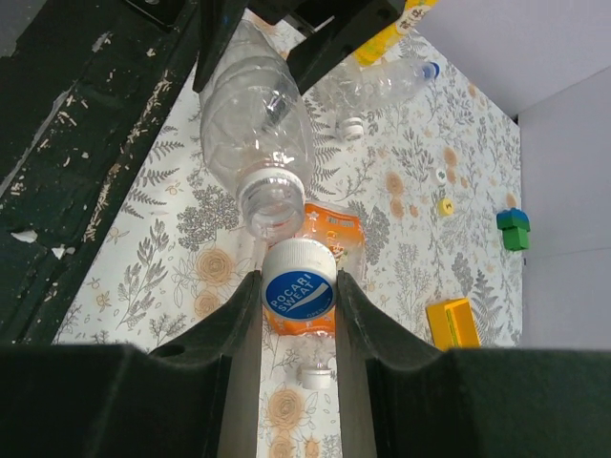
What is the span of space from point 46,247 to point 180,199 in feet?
0.42

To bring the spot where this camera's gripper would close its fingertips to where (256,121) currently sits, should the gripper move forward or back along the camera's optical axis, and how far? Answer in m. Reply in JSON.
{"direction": "forward", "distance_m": 0.029}

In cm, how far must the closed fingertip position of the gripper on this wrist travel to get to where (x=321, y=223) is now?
25.3

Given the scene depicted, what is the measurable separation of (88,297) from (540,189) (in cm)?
85.9

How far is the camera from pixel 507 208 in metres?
0.78

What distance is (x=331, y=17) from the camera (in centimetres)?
27.6

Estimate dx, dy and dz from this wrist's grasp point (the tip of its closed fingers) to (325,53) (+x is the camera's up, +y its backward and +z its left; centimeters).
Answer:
(13.9, -10.0, -1.4)

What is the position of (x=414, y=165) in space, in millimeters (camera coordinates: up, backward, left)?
(115, -636, -185)

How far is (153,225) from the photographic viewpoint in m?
0.38

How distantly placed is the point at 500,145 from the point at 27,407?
0.94m

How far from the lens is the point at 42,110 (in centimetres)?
34.5

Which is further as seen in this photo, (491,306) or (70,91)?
(491,306)

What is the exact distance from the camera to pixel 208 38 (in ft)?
0.77

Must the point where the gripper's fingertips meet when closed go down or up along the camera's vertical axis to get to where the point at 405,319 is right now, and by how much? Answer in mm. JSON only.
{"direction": "down", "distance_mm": 104}

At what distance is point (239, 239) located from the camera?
424 mm

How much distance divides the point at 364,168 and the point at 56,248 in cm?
40.4

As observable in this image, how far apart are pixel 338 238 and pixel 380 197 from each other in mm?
186

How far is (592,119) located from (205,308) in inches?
33.81

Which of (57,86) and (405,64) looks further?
(405,64)

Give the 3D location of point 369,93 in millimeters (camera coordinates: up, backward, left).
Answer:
(213, -571, -98)

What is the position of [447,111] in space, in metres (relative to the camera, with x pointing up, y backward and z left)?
(0.242, -0.738, -0.280)

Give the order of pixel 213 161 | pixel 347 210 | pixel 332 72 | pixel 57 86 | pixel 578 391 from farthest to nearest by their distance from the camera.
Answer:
pixel 332 72 → pixel 347 210 → pixel 57 86 → pixel 213 161 → pixel 578 391

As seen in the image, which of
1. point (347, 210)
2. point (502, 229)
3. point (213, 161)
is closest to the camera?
point (213, 161)

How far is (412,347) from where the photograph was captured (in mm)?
75

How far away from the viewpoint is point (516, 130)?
0.90 m

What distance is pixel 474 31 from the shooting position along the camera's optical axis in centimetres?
77.9

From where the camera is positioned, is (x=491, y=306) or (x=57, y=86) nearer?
(x=57, y=86)
